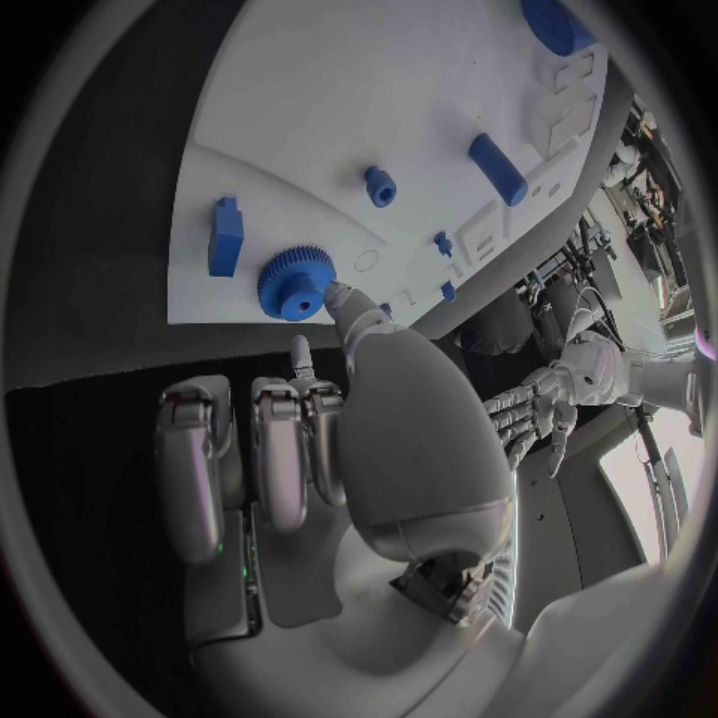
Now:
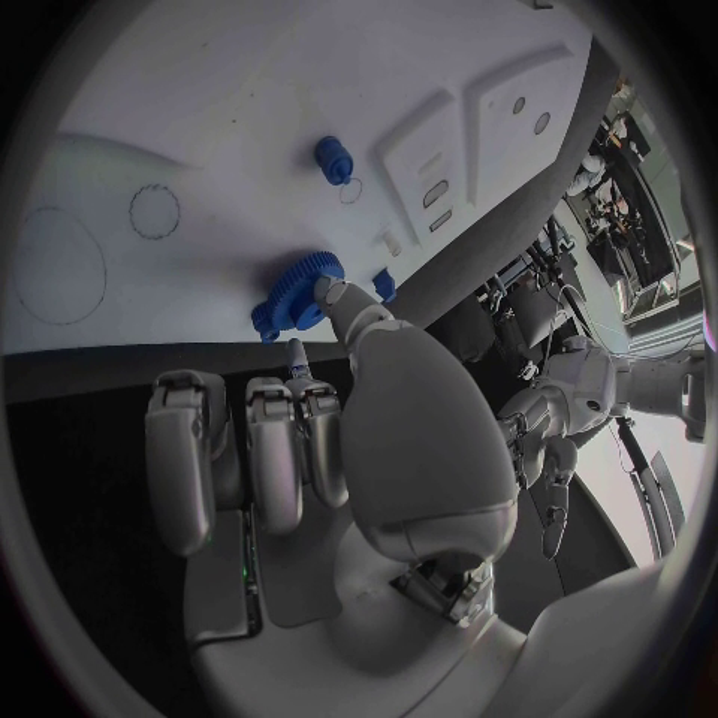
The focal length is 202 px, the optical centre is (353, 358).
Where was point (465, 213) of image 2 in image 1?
[502, 244]
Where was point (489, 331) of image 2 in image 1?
[527, 324]
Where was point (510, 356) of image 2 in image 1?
[549, 350]
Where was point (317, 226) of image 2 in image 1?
[425, 265]
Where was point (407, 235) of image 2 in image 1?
[465, 262]
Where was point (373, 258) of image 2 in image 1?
[444, 276]
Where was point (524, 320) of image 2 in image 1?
[561, 314]
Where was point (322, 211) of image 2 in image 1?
[429, 258]
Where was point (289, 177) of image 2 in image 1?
[422, 247]
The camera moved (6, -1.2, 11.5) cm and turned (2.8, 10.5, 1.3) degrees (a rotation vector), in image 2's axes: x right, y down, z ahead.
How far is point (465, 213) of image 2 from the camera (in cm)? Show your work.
Same point in image 1: (502, 244)
Lens distortion: too large to triangulate
Estimated depth: about 16.5 cm
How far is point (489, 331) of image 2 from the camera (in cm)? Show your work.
Same point in image 1: (527, 324)
Lens distortion: too large to triangulate
Estimated depth: about 118.9 cm
